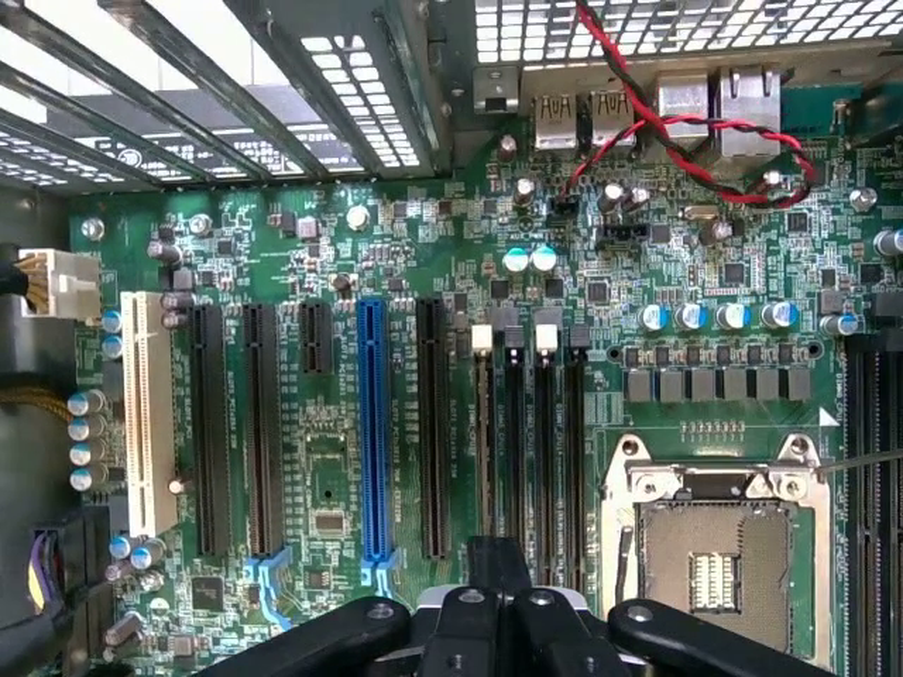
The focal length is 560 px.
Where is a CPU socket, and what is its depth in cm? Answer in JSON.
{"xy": [713, 556], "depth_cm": 19.1}
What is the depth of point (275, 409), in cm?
20.1
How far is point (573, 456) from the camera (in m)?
0.193
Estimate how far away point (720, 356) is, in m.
0.189
